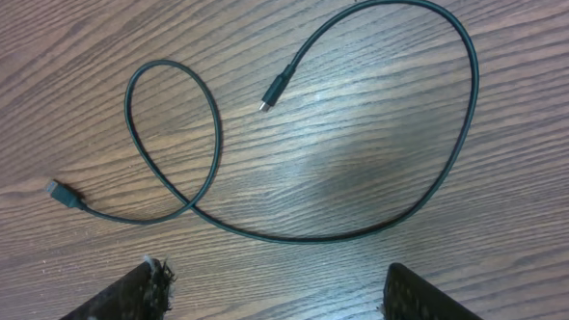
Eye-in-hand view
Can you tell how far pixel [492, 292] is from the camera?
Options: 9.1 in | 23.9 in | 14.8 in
9.1 in
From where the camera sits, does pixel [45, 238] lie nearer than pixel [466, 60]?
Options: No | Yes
No
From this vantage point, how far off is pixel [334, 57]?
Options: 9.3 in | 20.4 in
9.3 in
